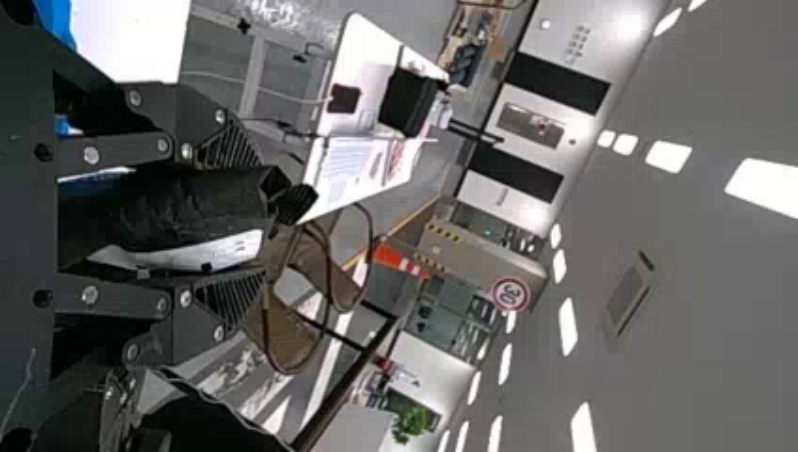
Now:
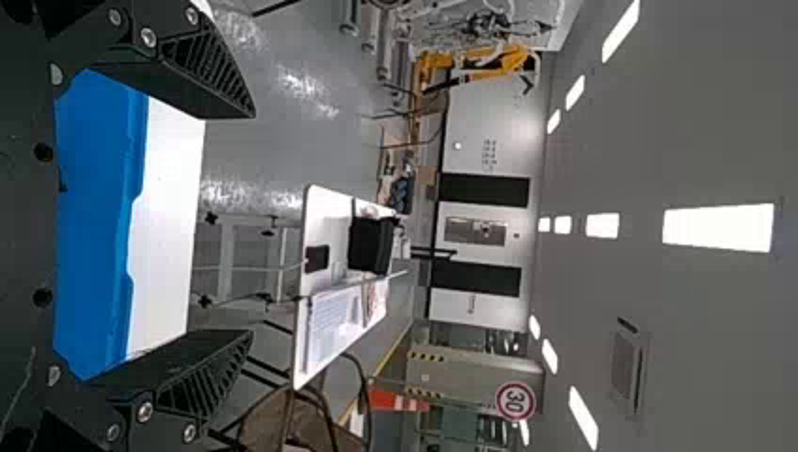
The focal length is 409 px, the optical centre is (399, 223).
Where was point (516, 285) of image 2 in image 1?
[553, 191]
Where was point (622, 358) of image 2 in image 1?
[626, 288]
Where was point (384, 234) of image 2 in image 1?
[425, 94]
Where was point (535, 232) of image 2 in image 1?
[593, 144]
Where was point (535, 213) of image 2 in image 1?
[601, 124]
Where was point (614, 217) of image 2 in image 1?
[684, 151]
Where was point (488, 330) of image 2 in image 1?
[510, 225]
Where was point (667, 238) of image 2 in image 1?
[731, 188]
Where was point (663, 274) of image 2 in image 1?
[708, 223]
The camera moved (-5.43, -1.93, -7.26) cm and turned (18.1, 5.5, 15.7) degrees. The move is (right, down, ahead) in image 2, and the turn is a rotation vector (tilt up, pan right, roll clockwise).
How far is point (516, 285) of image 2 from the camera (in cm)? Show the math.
In image 1: (553, 191)
Lens distortion: small
Corrected for the turn = (553, 191) rotated by (-18.1, -5.5, -15.7) degrees = (515, 284)
Parallax in x = 515 - 516 = -1 px, too small to triangulate
Depth ≈ 917.7 cm
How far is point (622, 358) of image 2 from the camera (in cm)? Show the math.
In image 1: (626, 288)
Lens distortion: small
Corrected for the turn = (626, 288) rotated by (-18.1, -5.5, -15.7) degrees = (620, 359)
Parallax in x = 620 - 622 = -2 px, too small to triangulate
Depth ≈ 392.3 cm
